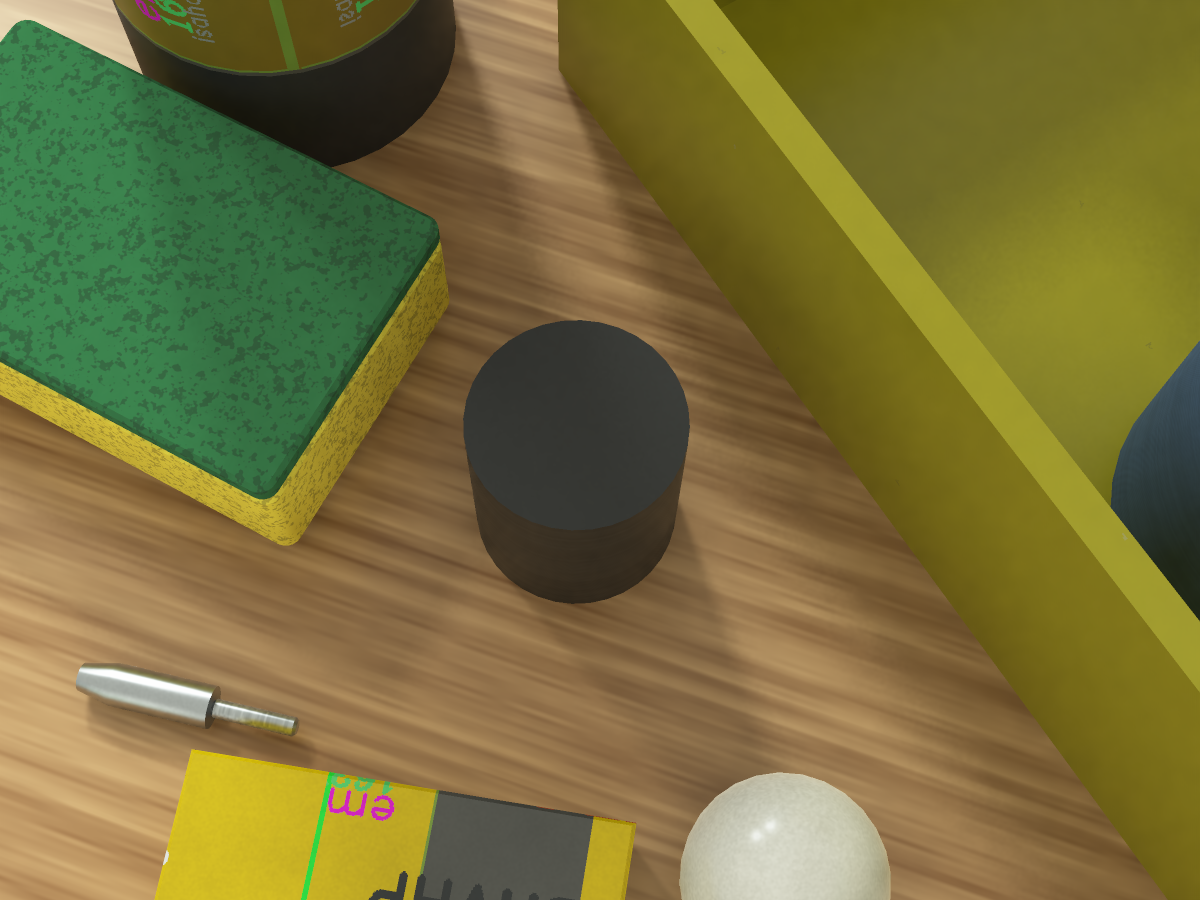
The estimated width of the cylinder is 4.1 cm.
